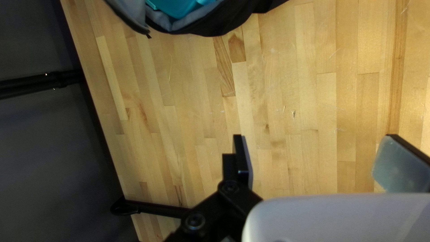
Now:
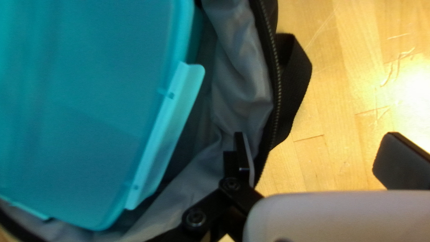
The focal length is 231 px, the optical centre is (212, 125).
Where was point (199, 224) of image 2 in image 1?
on the gripper
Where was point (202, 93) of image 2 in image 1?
out of view
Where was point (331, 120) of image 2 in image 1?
out of view
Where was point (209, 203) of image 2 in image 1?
on the gripper
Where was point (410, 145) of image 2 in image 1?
on the gripper
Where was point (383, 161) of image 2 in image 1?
on the gripper
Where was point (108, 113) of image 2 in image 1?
out of view
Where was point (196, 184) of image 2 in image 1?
out of view
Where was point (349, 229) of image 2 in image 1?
on the gripper
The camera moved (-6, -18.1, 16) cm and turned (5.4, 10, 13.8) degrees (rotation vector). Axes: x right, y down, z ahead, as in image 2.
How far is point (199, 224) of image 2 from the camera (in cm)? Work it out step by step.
Same point in image 1: it moves with the camera, so can't triangulate
Depth by eye ≈ 8.9 cm
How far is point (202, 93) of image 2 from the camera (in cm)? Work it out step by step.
Same point in image 1: out of view, so can't triangulate
Depth by eye ≈ 17.2 cm
